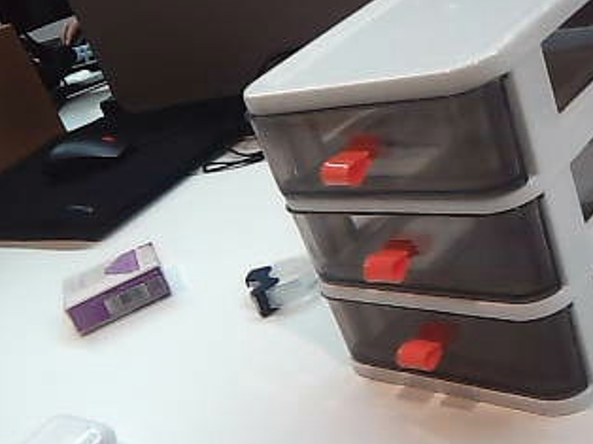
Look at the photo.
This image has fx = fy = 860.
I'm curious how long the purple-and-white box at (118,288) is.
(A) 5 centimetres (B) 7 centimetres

B

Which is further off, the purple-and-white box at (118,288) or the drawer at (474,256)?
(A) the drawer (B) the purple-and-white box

B

